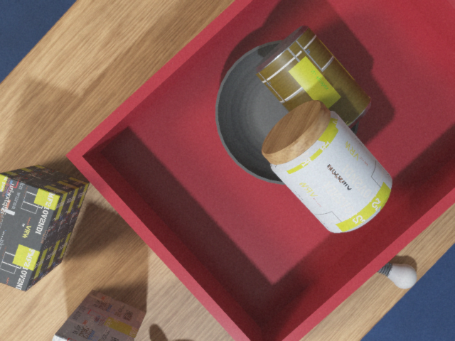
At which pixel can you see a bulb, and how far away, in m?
(399, 274), 0.961 m

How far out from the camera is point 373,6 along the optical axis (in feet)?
3.170

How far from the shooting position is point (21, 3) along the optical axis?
68.44 inches

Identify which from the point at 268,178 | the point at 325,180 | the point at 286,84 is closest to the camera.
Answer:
the point at 325,180

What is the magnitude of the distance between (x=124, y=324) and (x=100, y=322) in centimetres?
3.9

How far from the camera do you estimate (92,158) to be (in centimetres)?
90.6

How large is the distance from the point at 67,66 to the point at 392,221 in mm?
407

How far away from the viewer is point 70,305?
992mm

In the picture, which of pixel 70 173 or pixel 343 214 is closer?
pixel 343 214

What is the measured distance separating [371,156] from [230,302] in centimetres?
23.7

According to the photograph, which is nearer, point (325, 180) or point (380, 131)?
point (325, 180)

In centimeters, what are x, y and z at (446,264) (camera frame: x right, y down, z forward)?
(45.4, 19.5, 176.3)

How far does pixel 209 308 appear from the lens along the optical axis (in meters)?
0.869

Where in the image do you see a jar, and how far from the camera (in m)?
(327,167), 0.806 m

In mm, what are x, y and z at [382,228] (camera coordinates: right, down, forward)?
(172, 65, 949)

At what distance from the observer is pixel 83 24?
973 millimetres

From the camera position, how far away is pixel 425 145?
975 mm

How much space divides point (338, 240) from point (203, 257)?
157 mm

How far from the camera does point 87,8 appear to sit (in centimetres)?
97.2
